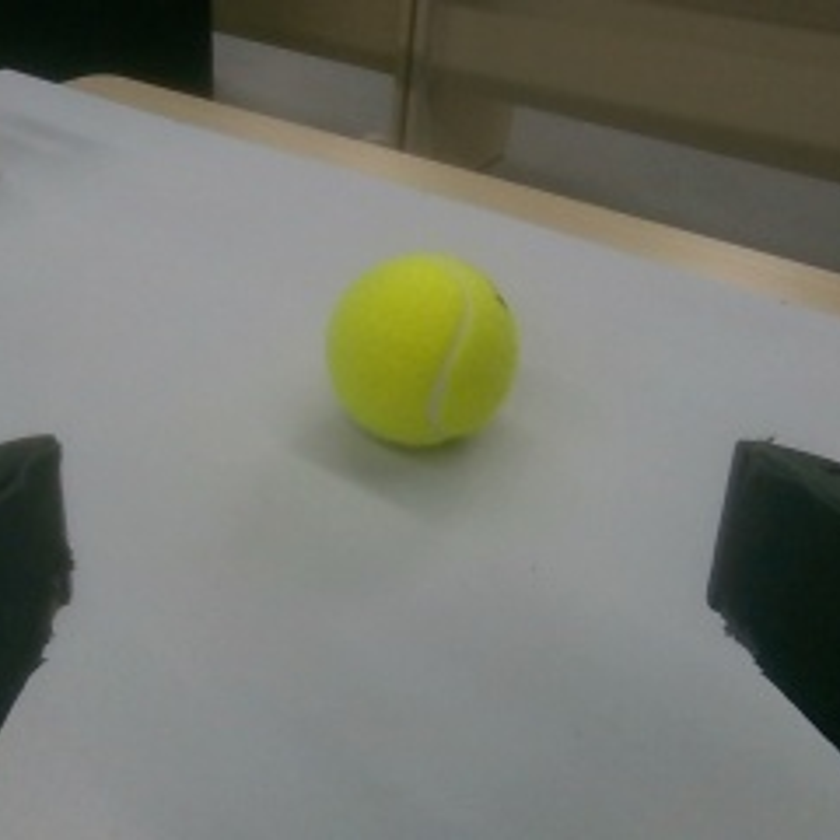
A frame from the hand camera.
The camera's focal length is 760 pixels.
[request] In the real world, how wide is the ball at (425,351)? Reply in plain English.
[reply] The estimated width of the ball at (425,351) is 6.3 centimeters.
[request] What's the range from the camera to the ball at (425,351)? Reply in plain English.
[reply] The range from the camera to the ball at (425,351) is 24.0 centimeters.
